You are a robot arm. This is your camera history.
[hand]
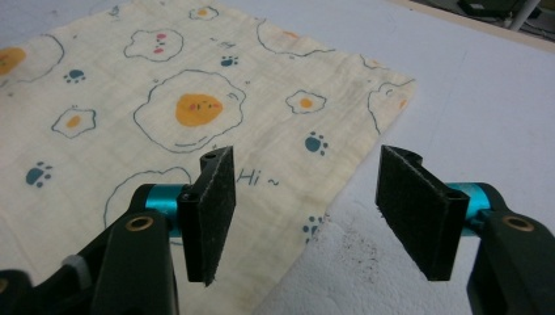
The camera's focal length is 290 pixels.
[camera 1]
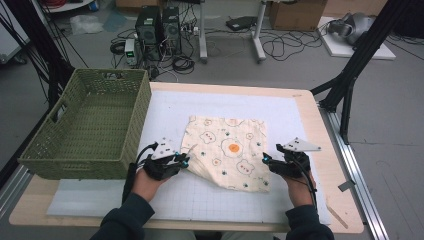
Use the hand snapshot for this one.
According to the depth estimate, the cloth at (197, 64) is 240 millimetres from the camera.
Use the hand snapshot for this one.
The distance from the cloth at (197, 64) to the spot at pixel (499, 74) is 267 millimetres.
